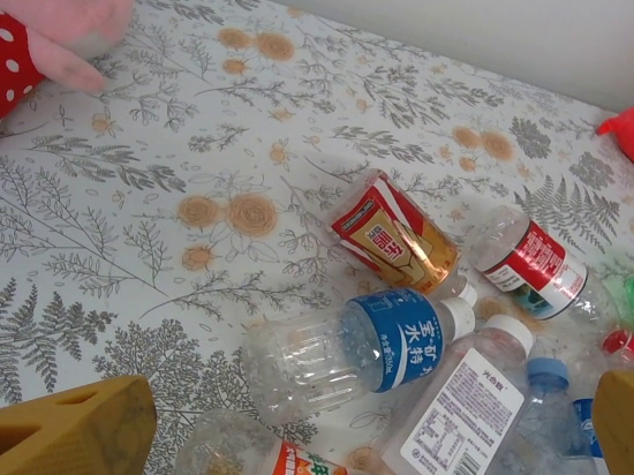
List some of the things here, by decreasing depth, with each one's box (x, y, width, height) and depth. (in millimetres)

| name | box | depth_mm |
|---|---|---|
| clear plastic bottle | [466, 205, 153, 139] | 362 |
| clear plastic bottle | [327, 169, 149, 137] | 326 |
| clear plastic bottle | [242, 289, 233, 135] | 283 |

